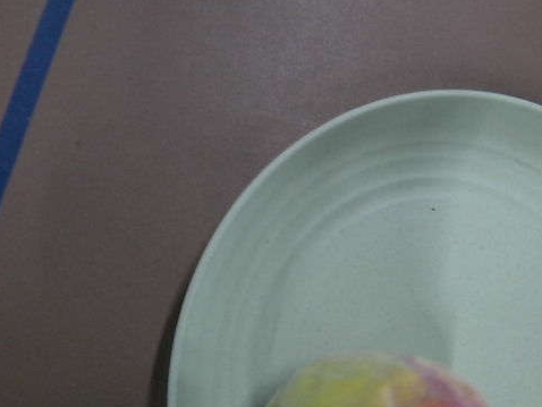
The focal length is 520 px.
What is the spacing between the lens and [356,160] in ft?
0.700

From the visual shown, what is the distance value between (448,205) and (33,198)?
0.564 feet

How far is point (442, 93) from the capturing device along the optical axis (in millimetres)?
207

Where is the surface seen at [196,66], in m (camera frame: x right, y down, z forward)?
(-0.032, -0.058, 0.221)

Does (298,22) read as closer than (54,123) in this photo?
No

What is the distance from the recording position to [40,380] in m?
0.201

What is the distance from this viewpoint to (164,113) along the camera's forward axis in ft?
0.712

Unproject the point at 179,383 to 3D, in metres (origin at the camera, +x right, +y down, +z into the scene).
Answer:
(-0.031, 0.062, 0.181)

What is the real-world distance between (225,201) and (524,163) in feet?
0.429

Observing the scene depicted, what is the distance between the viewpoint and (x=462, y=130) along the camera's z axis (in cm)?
22.0

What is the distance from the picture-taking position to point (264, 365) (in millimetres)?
207

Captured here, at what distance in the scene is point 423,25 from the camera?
24.0cm

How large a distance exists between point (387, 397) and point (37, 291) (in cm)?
13.5

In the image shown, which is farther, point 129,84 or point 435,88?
point 435,88

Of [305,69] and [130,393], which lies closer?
[130,393]

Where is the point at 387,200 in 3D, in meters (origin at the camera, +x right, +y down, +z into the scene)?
(0.049, -0.001, 0.222)

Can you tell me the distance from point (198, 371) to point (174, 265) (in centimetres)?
4.4

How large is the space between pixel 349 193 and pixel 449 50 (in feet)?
0.285

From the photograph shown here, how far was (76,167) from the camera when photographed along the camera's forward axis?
20.9cm

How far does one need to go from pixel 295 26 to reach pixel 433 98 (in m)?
0.069

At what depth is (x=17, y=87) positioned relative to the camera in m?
0.208
